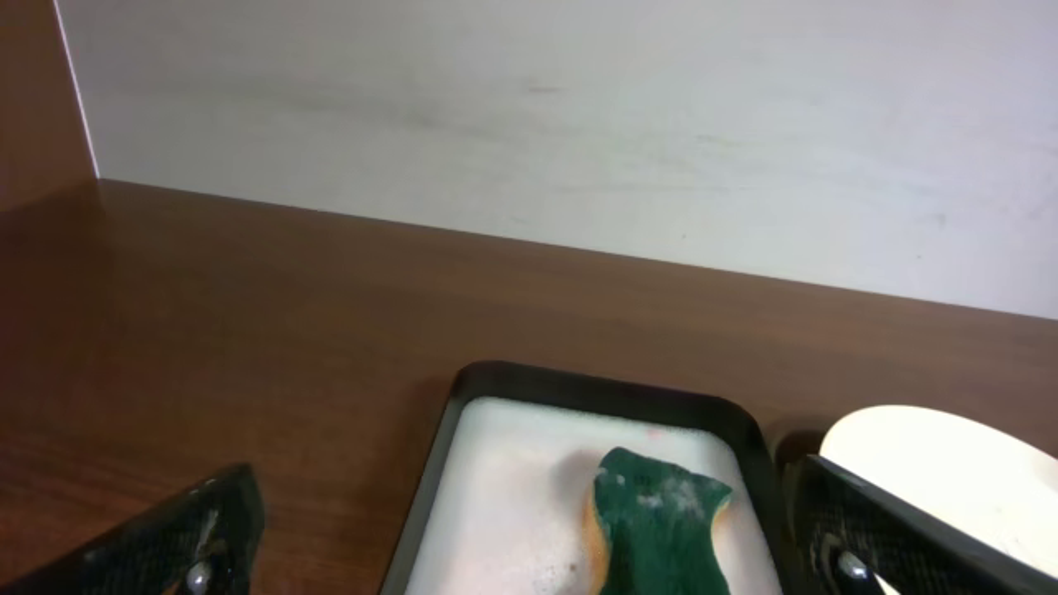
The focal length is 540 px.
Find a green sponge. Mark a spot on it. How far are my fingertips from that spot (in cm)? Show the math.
Where the fingertips would meet: pixel (526, 488), depth ≈ 9.5 cm
Green sponge: pixel (652, 509), depth ≈ 26.2 cm
Ahead = object depth − fingertip depth = 26.2 − 9.5 = 16.7 cm
Right of the fingertips ≈ 6.0 cm
Down from the fingertips ≈ 7.0 cm
Total distance = √(ahead² + right² + down²) = √(16.7² + 6.0² + 7.0²) = 19.1 cm
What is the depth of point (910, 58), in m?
0.471
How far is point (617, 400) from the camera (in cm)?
34.6
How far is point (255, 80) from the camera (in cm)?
55.5
